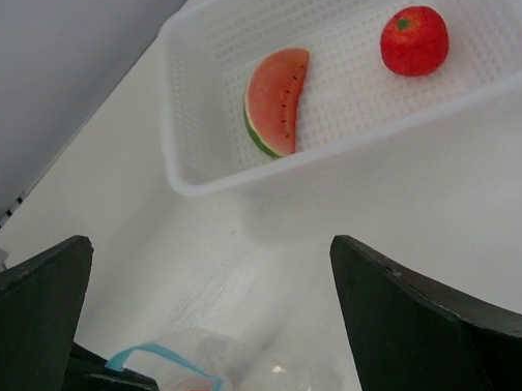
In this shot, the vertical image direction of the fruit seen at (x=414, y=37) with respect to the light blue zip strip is up.
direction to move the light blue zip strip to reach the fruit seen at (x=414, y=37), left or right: right
